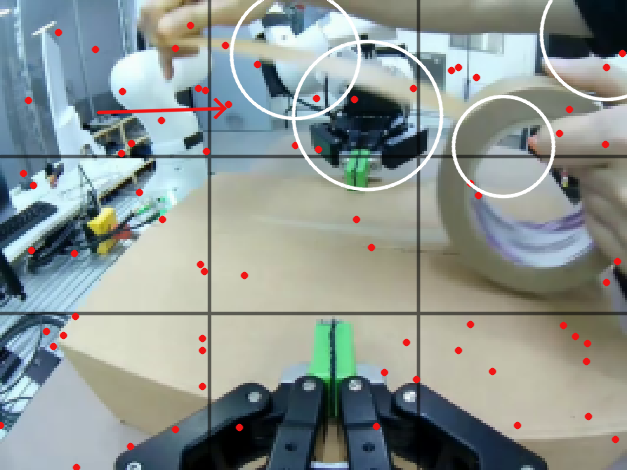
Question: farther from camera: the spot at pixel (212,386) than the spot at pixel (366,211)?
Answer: no

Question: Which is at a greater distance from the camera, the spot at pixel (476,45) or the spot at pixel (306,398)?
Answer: the spot at pixel (476,45)

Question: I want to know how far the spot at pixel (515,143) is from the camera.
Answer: around 3317 mm

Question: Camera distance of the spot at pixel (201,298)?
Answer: around 202 mm

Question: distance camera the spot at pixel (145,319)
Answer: around 189 mm

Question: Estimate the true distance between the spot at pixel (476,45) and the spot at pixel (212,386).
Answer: around 4087 mm

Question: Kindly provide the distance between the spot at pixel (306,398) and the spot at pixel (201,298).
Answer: around 123 mm

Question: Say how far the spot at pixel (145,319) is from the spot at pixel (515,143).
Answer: around 4031 mm

